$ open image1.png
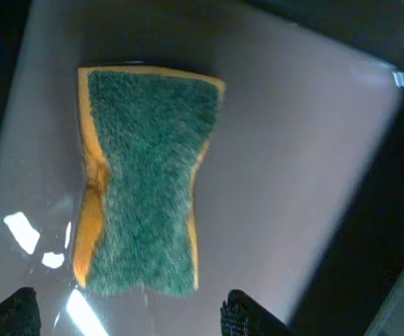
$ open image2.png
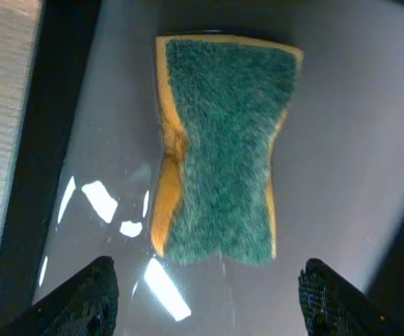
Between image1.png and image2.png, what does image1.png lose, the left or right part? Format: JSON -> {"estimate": "left"}
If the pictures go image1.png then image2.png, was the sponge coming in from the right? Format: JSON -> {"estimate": "no"}
